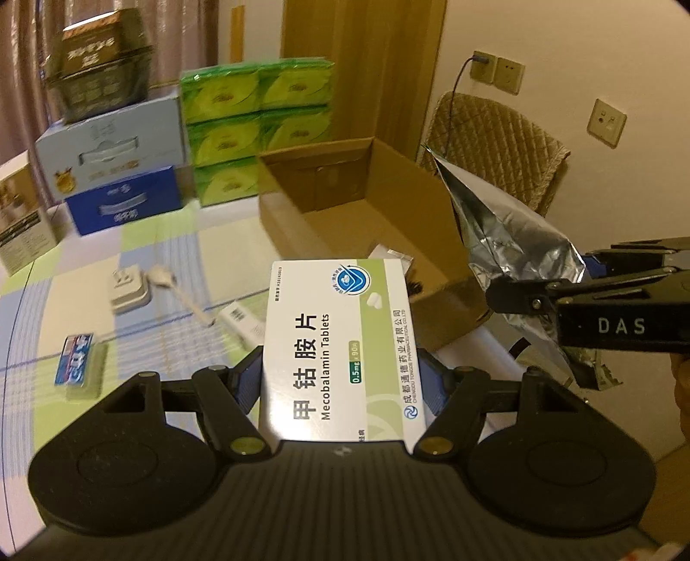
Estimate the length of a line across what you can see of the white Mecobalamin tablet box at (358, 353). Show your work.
True size: about 6.7 cm
Opposite edges: (263, 351), (417, 355)
Size in pixels = sqrt((417 - 263)^2 + (355 - 351)^2) = 154 px
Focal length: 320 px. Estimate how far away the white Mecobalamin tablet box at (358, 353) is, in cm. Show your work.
Distance = focal length * true size / size in pixels = 320 * 6.7 / 154 = 13.9 cm
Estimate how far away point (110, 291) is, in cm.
35.3
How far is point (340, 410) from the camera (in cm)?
12.2
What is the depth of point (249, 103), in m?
0.464
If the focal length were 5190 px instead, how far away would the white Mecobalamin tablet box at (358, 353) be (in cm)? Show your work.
Distance = focal length * true size / size in pixels = 5190 * 6.7 / 154 = 225.8 cm
